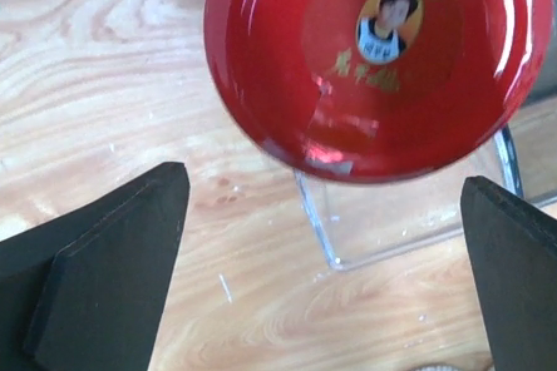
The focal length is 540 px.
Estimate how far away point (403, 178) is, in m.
0.12
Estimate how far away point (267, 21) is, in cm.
9.6
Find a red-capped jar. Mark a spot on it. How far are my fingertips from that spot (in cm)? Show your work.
Where the fingertips would meet: at (321, 176), depth ≈ 14.9 cm
Red-capped jar: at (379, 8), depth ≈ 9.7 cm
Forward = object depth - fingertip depth = 9.7 - 14.9 = -5.2 cm
Right of the fingertips ≈ 1.1 cm
Down from the fingertips ≈ -3.6 cm
Total distance = √(forward² + right² + down²) = √((-5.2)² + 1.1² + (-3.6)²) = 6.4 cm
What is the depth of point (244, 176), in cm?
27.4
